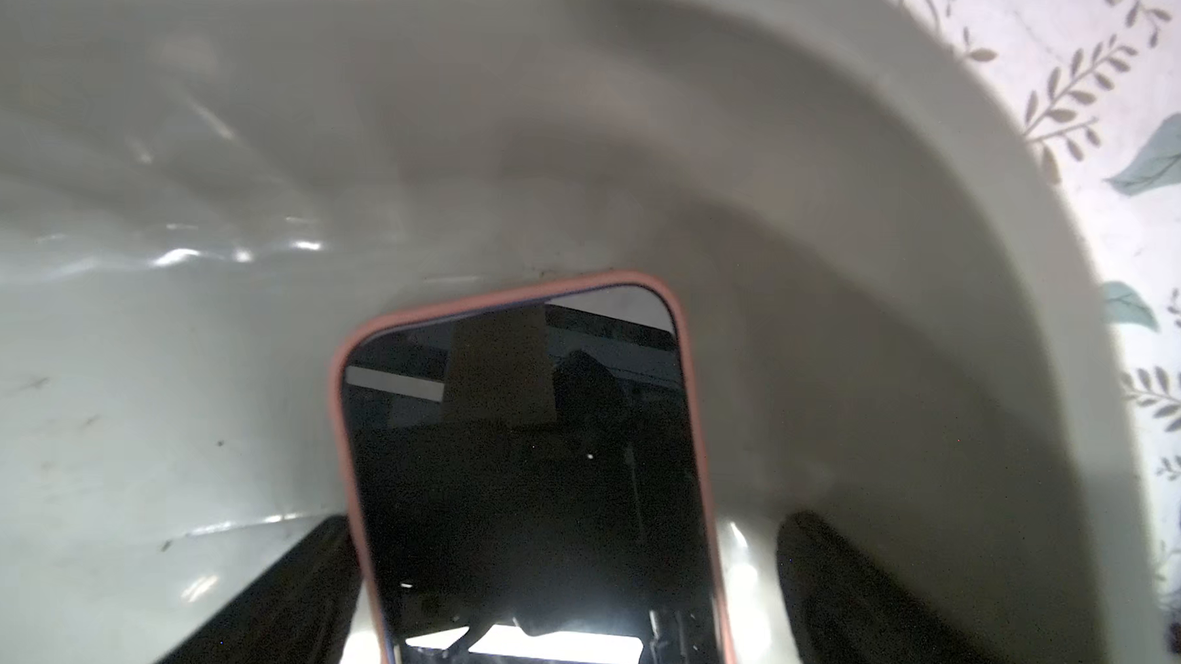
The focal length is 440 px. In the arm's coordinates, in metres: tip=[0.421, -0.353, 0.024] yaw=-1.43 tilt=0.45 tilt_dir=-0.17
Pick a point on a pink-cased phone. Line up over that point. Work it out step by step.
Pink-cased phone: pixel (553, 289)
Going straight down, the gripper lands at: (563, 536)
Offset right in the image ~ -0.002 m
Offset up in the image ~ 0.051 m
Image right, in the arm's axes = (cos(yaw), sin(yaw)) = (cos(-1.43), sin(-1.43)) = (0.140, -0.990)
Image up, in the arm's axes = (-sin(yaw), cos(yaw)) = (0.990, 0.140)
Move = offset right * image right + offset up * image up = -0.002 * (0.140, -0.990) + 0.051 * (0.990, 0.140) = (0.050, 0.009) m
Goal = tip + move = (0.421, -0.353) + (0.050, 0.009) = (0.471, -0.344) m
Distance to move = sqrt(0.050**2 + 0.009**2) = 0.051 m
Lined up to begin with (within 0.02 m)? 0.051 >= 0.02, so no
